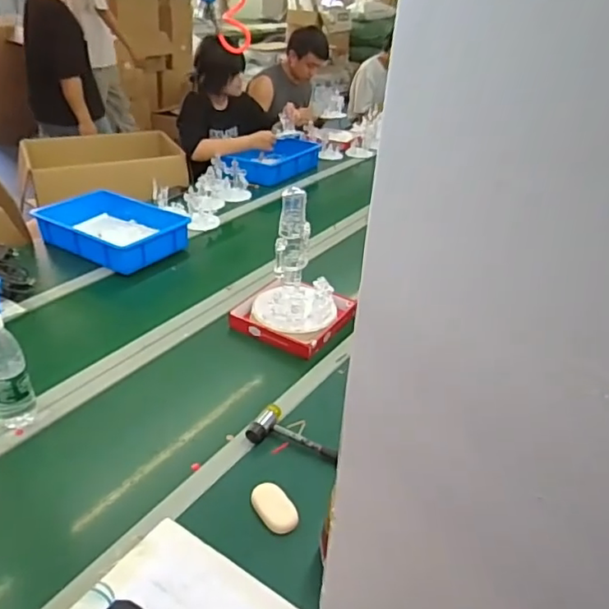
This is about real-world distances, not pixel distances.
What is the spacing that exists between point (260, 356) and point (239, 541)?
0.53 meters

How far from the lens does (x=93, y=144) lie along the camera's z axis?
7.993 feet

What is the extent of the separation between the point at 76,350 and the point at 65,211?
59.1 cm

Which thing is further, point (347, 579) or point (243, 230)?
point (243, 230)

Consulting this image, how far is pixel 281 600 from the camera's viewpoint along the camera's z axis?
2.550 feet

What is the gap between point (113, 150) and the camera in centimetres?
246.3

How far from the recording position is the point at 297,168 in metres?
2.28

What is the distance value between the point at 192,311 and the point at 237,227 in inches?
33.12

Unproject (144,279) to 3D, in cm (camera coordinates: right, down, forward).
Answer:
(-44.7, -7.1, 154.7)

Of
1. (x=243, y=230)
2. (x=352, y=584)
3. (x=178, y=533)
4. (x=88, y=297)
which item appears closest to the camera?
(x=352, y=584)

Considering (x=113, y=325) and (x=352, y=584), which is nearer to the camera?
(x=352, y=584)

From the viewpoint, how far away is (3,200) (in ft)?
6.27

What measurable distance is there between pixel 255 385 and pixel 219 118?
1.41 meters

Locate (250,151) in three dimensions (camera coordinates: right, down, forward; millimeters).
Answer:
(-219, -615, 2229)

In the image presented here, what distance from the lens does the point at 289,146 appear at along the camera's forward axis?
2.27 m

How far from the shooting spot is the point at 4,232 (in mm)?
1540

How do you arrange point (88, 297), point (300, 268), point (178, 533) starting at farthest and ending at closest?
point (88, 297) → point (300, 268) → point (178, 533)

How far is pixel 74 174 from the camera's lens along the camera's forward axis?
78.09 inches

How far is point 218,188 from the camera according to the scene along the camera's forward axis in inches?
79.60

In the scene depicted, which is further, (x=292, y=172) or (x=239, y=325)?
(x=292, y=172)

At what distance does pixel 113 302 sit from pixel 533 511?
1270 millimetres

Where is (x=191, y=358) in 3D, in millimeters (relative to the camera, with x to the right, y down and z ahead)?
(-275, 132, 1353)

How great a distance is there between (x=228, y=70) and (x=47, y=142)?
2.693 ft
